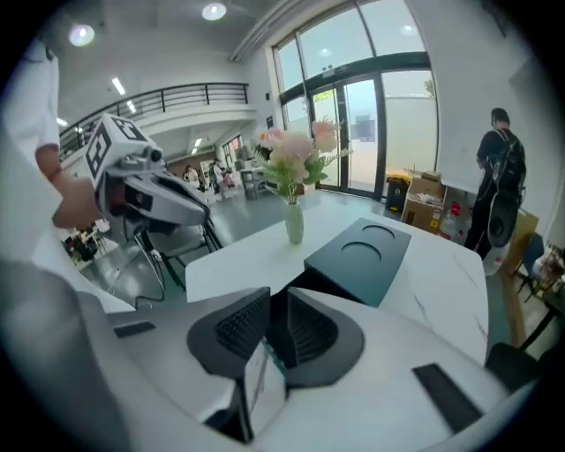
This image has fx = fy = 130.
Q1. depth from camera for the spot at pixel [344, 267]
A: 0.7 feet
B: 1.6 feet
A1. A

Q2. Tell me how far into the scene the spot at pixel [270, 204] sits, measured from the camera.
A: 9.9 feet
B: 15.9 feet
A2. A

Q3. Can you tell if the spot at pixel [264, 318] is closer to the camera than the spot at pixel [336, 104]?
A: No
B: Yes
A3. B

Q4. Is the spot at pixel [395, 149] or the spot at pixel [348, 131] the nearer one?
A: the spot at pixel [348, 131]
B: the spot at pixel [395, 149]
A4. B

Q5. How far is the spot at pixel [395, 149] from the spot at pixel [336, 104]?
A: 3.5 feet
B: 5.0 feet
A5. B

